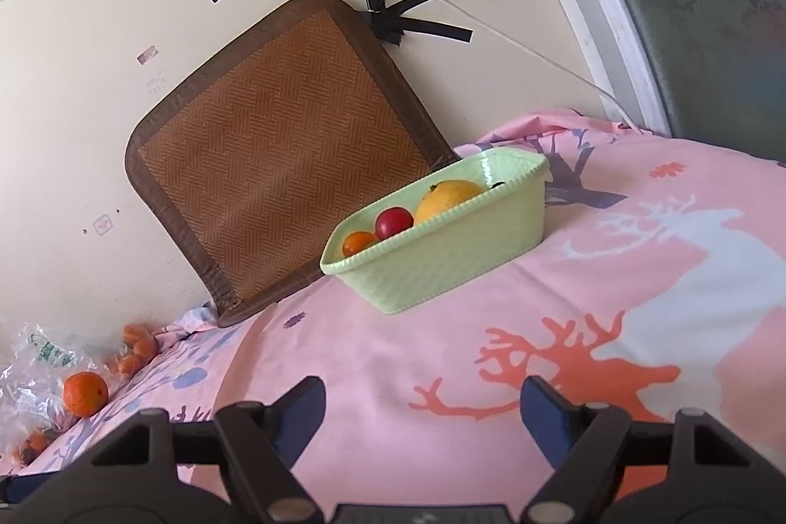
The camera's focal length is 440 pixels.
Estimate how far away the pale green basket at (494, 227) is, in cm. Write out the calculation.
Real span: about 14.7 cm
Edges: (342, 281), (544, 179)
Span in the image = sqrt((544 - 342)^2 + (281 - 179)^2) = 226 px
Depth = focal length * real span / span in the image = 440 * 14.7 / 226 = 28.6 cm
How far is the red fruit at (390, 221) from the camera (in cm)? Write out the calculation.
Real span: about 2.8 cm
Edges: (375, 229), (410, 213)
Span in the image = sqrt((410 - 375)^2 + (229 - 213)^2) = 38 px
Depth = focal length * real span / span in the image = 440 * 2.8 / 38 = 32.4 cm
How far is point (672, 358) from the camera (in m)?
0.15
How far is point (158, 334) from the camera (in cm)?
59.2
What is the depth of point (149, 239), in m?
0.56
